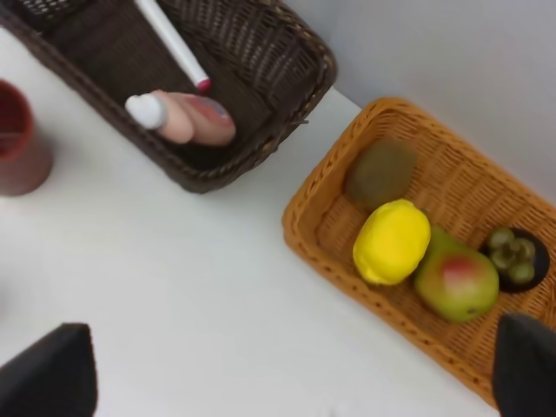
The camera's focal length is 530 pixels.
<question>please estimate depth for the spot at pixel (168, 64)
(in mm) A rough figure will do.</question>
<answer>551 millimeters.</answer>
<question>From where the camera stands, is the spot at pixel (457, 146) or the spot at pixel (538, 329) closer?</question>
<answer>The spot at pixel (538, 329).</answer>
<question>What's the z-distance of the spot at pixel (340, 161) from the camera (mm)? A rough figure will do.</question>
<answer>503 millimeters.</answer>
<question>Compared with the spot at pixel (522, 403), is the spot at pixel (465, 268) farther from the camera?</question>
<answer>Yes.</answer>
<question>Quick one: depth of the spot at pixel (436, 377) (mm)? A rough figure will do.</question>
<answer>526 millimeters.</answer>
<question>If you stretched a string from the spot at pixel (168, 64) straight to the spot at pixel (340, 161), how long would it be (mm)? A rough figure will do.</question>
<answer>208 millimeters.</answer>
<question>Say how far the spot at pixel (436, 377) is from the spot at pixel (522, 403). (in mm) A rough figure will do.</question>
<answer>451 millimeters.</answer>
